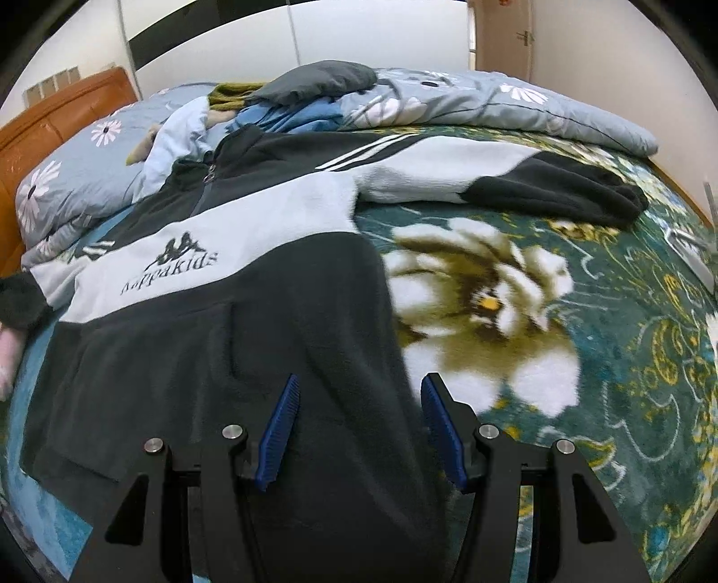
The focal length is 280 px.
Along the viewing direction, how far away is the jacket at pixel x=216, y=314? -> 16.1 centimeters.
